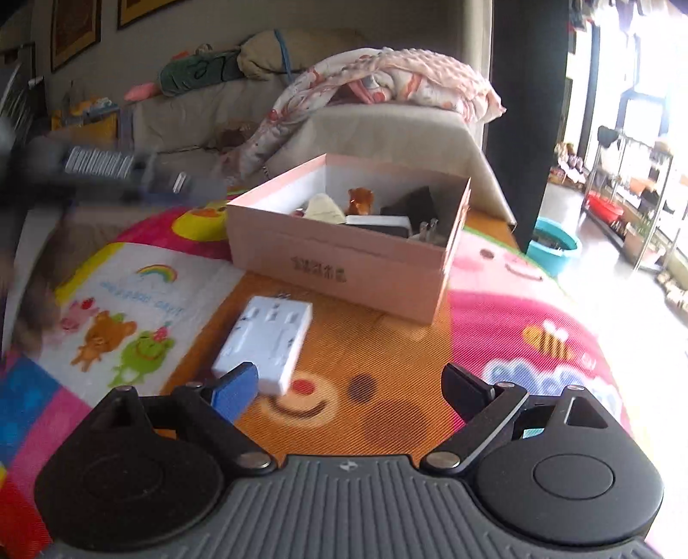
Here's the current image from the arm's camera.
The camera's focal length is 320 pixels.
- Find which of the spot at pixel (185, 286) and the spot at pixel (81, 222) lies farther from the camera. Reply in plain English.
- I think the spot at pixel (81, 222).
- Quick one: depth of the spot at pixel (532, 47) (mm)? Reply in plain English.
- Looks like 608 mm.
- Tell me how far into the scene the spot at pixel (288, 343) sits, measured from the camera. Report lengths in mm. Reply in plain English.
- It's about 206 mm away.
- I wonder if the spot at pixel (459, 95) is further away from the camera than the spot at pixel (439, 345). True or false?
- True.
